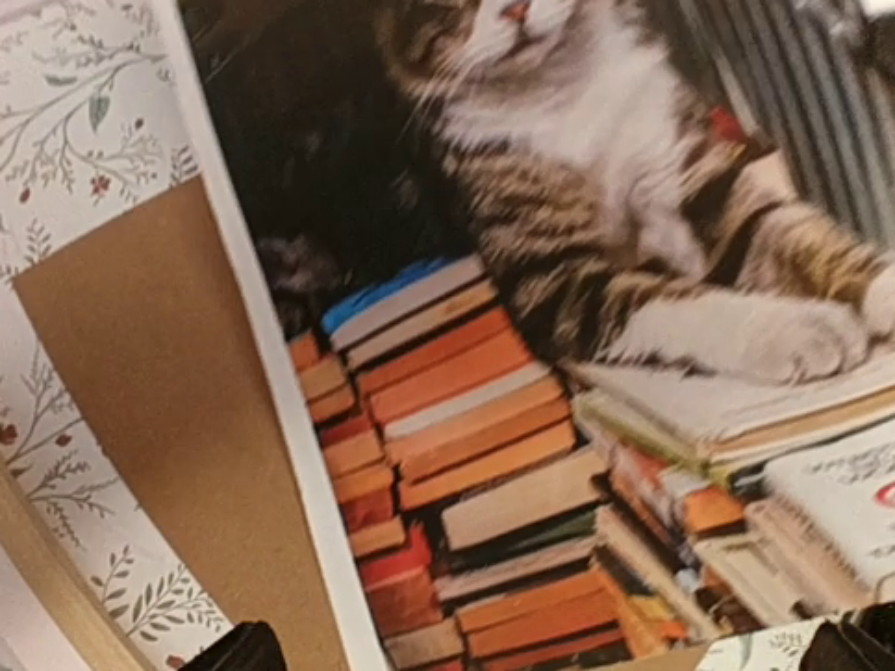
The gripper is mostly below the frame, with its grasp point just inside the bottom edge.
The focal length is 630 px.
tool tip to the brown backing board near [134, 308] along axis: 0.19 m.
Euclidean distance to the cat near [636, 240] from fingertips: 0.14 m.
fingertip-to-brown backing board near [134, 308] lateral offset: 0.21 m to the left.
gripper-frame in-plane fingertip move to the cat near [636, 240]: 0.03 m to the right, 0.03 m up.
